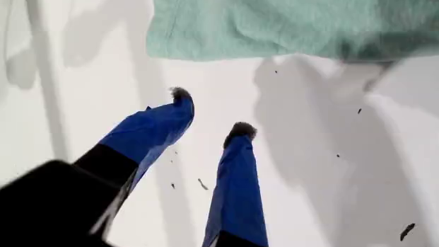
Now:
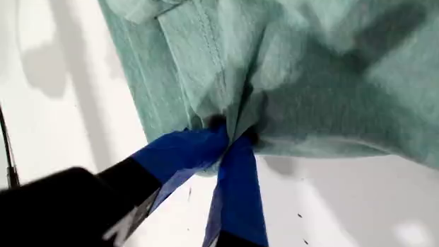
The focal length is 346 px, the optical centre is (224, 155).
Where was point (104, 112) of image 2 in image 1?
[62, 93]
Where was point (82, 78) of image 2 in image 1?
[47, 70]
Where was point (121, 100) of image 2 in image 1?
[74, 80]
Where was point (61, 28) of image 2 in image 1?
[35, 35]
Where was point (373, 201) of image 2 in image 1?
[214, 102]
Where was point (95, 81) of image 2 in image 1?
[57, 70]
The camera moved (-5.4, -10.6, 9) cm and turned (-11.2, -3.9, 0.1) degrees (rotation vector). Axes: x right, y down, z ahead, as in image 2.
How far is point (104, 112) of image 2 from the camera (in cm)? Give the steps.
In image 1: (62, 93)
Lens distortion: small
Without the rotation = (62, 93) rotated by (11.2, 3.9, -0.1) degrees = (82, 23)
Shift in y = 23 - 112 = -89 px
Pixels from centre = 23 - 155 = -132 px
Depth = (focal length · move down - pixels from centre · move ahead) / shift = (346 · (-10.6) - (-132) · 9) / (-89) = (-3667.6 - (-1188)) / (-89) = -2479.6 / (-89) = 27.9 cm
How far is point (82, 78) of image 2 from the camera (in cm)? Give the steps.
In image 1: (47, 70)
Lens distortion: small
Without the rotation = (47, 70) rotated by (11.2, 3.9, -0.1) degrees = (65, -2)
Shift in y = -2 - 78 = -80 px
Pixels from centre = -2 - 155 = -157 px
Depth = (focal length · move down - pixels from centre · move ahead) / shift = (346 · (-10.6) - (-157) · 9) / (-80) = (-3667.6 - (-1413)) / (-80) = -2254.6 / (-80) = 28.2 cm
